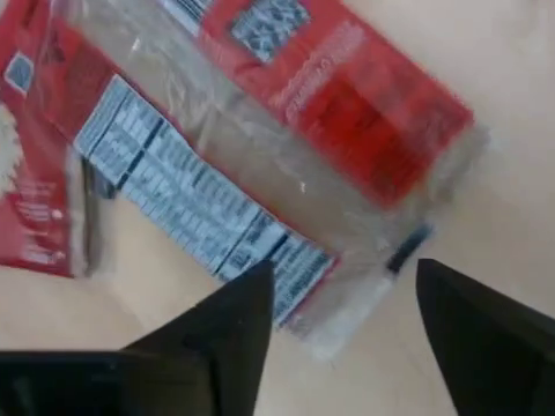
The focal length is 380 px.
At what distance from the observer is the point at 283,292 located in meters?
0.134

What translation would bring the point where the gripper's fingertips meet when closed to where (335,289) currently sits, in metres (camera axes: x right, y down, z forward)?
(0.002, 0.010, 0.026)

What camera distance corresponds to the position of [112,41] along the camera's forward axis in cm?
15.0

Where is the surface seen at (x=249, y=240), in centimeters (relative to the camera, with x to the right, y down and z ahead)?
(-1.0, 1.2, 13.9)

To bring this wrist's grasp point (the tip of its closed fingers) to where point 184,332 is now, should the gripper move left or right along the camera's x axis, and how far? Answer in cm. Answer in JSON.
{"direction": "left", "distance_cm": 3.5}

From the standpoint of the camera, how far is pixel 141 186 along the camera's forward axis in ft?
0.501

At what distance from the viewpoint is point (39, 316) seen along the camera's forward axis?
0.204 meters

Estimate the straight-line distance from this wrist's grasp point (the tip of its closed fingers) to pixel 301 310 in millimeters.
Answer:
35

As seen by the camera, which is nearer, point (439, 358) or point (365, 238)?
point (439, 358)

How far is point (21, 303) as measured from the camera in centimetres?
20.8

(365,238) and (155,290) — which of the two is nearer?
(365,238)

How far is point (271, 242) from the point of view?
13.6 centimetres

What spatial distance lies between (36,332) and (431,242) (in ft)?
0.675

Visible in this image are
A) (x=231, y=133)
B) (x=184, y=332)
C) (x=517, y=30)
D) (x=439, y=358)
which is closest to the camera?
(x=184, y=332)

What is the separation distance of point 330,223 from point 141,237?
0.089 metres

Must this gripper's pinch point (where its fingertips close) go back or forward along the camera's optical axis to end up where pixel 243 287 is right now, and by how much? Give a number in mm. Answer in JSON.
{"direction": "back", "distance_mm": 23}

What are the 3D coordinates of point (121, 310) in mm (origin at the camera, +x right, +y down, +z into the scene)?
(-74, 49, 183)

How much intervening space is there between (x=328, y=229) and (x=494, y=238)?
0.183 feet

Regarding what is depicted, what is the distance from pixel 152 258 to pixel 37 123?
0.074 m

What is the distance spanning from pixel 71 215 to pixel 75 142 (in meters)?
0.033

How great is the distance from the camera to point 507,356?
2.43 inches

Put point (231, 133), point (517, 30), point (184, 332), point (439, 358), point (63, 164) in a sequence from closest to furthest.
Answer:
point (184, 332)
point (439, 358)
point (517, 30)
point (231, 133)
point (63, 164)

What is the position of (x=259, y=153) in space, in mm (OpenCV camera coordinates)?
(-6, -20, 139)

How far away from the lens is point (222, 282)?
14.6cm

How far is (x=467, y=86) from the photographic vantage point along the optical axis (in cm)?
11.6

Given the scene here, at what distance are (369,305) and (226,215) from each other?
0.209 ft

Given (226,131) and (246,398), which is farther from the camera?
(226,131)
